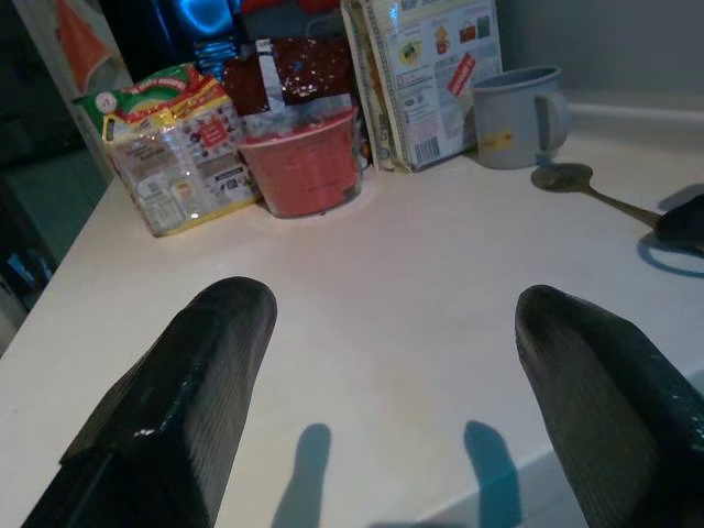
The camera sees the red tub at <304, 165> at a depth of 0.42 meters.
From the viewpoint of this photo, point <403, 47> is 0.43 meters away.
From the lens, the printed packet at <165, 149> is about 0.47 meters away.
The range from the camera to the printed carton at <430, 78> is 0.46 meters.
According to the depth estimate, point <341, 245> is 0.38 meters from the camera.
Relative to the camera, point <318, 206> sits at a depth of 0.45 meters.
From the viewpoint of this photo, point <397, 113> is 0.46 meters away.
